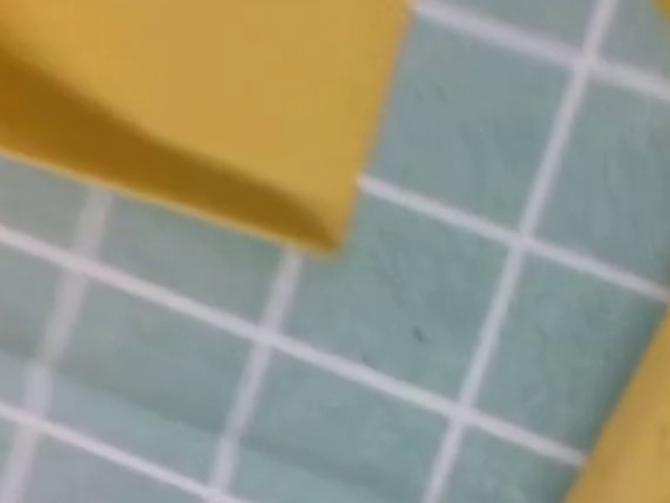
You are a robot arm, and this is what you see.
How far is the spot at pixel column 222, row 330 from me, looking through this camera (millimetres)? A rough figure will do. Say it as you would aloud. Three hundred thirty-five millimetres
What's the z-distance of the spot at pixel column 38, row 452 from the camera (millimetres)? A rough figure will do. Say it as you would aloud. Three hundred forty-eight millimetres
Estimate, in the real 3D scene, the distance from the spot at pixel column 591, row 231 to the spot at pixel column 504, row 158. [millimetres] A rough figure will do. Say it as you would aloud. Twenty-five millimetres
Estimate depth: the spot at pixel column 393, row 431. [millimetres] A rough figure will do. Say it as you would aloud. Three hundred twenty-five millimetres
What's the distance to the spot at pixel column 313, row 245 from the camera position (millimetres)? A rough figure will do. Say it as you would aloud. Three hundred twenty-nine millimetres
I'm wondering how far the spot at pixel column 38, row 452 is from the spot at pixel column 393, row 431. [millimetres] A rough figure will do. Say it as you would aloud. Eighty-eight millimetres
